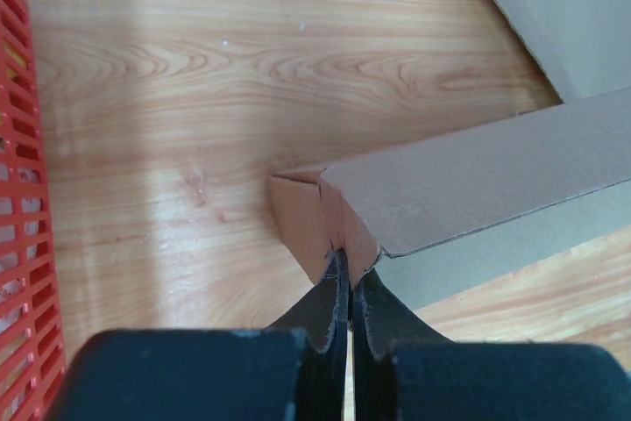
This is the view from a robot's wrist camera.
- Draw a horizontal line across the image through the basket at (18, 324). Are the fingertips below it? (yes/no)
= no
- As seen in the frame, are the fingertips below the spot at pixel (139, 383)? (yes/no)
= no
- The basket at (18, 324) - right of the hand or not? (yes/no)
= no
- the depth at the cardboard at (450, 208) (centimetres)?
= 12.6
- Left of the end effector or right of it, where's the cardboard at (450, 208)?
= right
